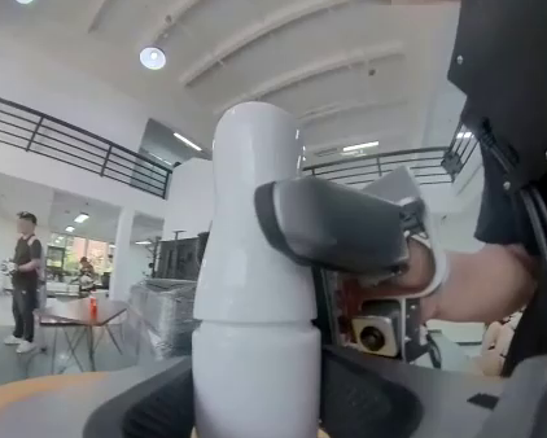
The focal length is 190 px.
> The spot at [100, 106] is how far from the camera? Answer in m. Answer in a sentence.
I'd say 3.52m.
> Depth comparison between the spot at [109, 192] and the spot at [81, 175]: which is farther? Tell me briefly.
Looks like the spot at [109, 192].
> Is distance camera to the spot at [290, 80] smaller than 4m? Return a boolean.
False
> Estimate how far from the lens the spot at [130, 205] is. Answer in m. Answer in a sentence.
It's about 3.98m away.
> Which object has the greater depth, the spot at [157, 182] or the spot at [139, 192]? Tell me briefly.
The spot at [157, 182].
